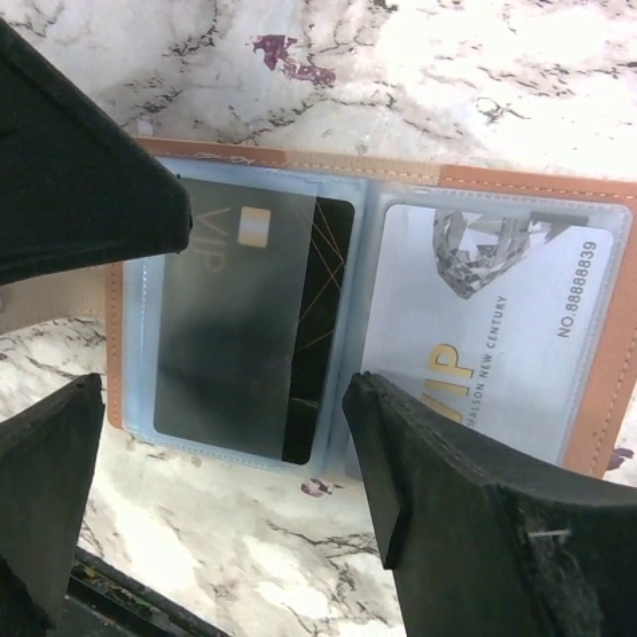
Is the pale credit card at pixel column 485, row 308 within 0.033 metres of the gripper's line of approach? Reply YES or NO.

NO

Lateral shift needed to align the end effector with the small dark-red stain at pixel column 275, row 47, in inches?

Right: 0.5 inches

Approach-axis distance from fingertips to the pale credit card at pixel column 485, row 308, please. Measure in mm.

12 millimetres

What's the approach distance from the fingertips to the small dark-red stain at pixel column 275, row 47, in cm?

7.3 centimetres

